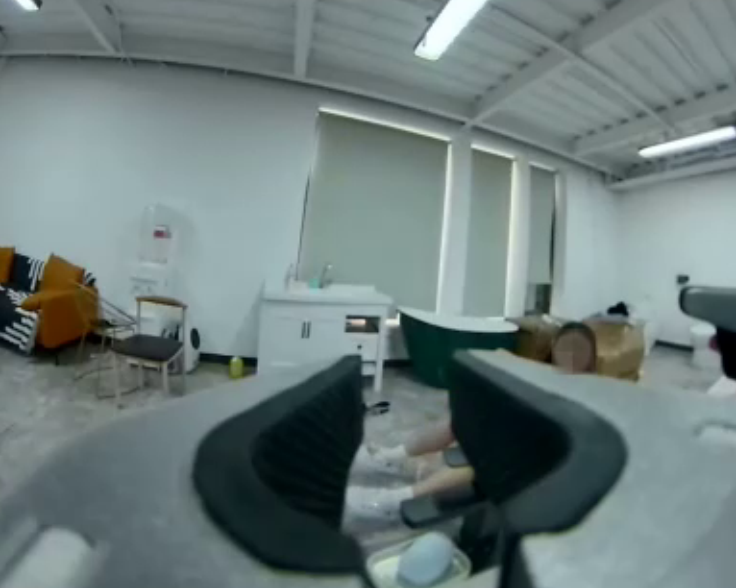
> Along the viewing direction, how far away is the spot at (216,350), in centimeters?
Around 253.5cm.
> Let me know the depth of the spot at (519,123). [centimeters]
Its depth is about 276.6cm.
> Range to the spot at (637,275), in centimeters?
Estimated at 367.1cm.
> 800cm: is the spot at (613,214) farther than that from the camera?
no
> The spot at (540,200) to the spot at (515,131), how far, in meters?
Best guess: 1.178m.
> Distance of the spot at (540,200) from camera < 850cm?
yes
